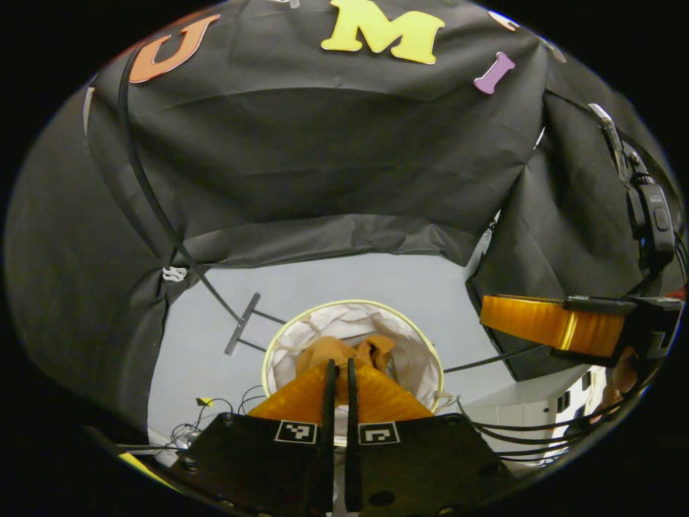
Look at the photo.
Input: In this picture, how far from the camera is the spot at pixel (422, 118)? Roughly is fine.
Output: 21 inches
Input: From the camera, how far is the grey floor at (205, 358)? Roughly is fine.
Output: 28 inches
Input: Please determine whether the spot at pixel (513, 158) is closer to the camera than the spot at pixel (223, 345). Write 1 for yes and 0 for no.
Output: 1
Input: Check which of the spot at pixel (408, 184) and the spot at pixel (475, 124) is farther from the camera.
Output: the spot at pixel (408, 184)
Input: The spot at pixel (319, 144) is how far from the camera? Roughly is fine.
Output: 23 inches
